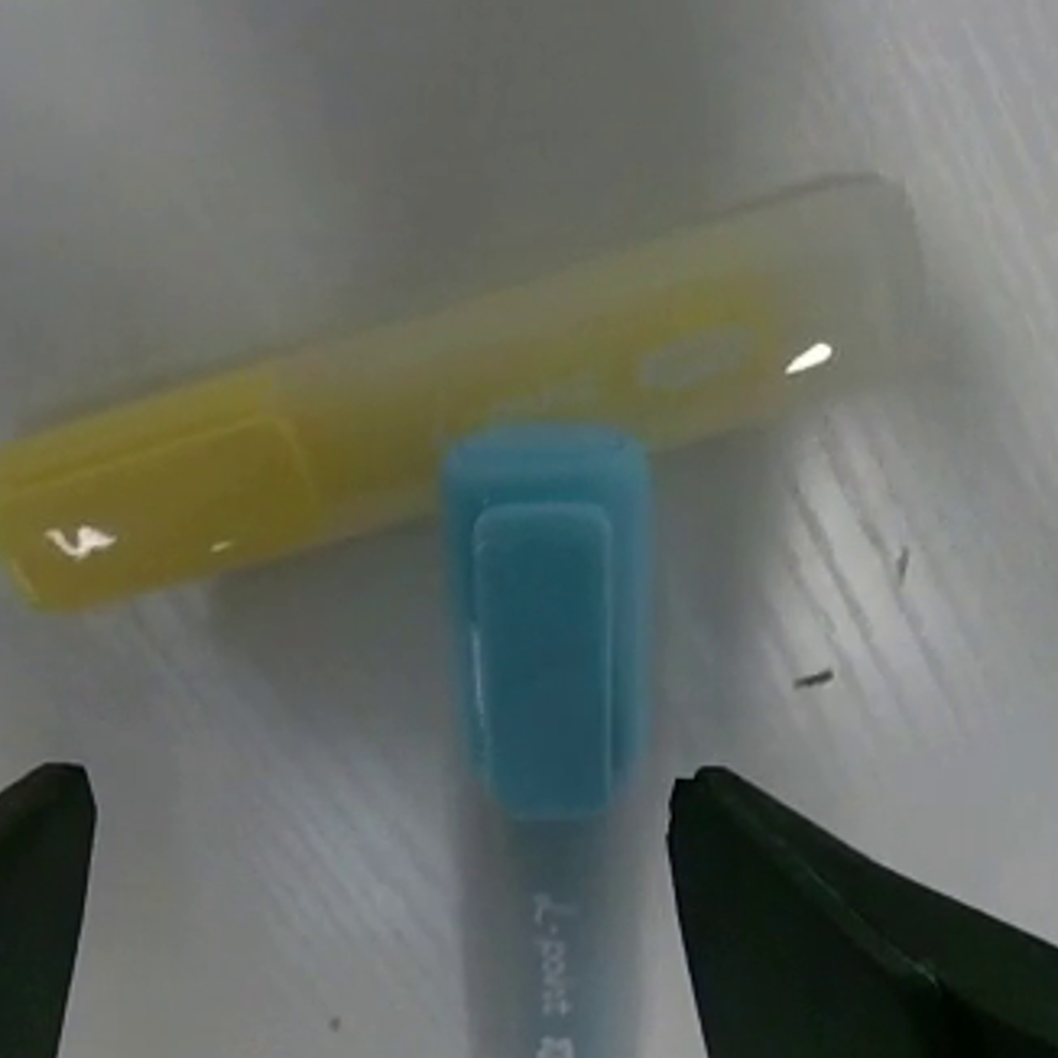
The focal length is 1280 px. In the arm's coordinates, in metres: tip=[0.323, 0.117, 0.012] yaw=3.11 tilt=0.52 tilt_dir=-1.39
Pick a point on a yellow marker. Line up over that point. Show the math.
Yellow marker: at (683, 339)
Spot straight below the gripper: (404, 696)
Gap right in the image ≈ 0.033 m
Gap up in the image ≈ 0.049 m
Image right, in the arm's axes = (cos(yaw), sin(yaw)) = (cos(3.11), sin(3.11)) = (-1.000, 0.032)
Image up, in the arm's axes = (-sin(yaw), cos(yaw)) = (-0.032, -1.000)
Move = gap right * image right + gap up * image up = 0.033 * (-1.000, 0.032) + 0.049 * (-0.032, -1.000) = (-0.035, -0.048) m
New position = tip + move = (0.323, 0.117) + (-0.035, -0.048) = (0.288, 0.069) m
Distance to move = sqrt((-0.035)^2 + (-0.048)^2) = 0.059 m
Lined up already (within 0.02 m)? 0.059 >= 0.02, so no
